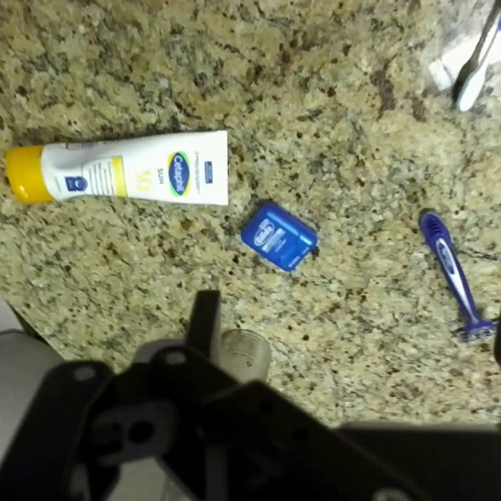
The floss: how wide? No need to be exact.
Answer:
The floss: about 52 mm.
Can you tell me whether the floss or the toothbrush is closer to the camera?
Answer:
The toothbrush, it seems.
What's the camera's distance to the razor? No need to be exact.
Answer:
About 383 mm from the camera.
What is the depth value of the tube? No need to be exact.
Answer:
I'd say 375 mm.
